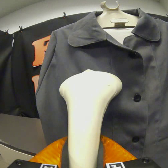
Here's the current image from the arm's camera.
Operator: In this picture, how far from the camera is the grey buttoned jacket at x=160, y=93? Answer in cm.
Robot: About 17.9 centimetres
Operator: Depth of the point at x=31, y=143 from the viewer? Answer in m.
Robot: About 0.256 metres
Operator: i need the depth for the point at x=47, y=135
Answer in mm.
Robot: About 202 millimetres
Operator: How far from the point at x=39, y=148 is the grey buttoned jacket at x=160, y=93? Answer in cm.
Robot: About 33.2 centimetres
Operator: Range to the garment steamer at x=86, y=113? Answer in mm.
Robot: About 119 millimetres
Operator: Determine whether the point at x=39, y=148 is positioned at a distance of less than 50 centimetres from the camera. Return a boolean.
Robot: True
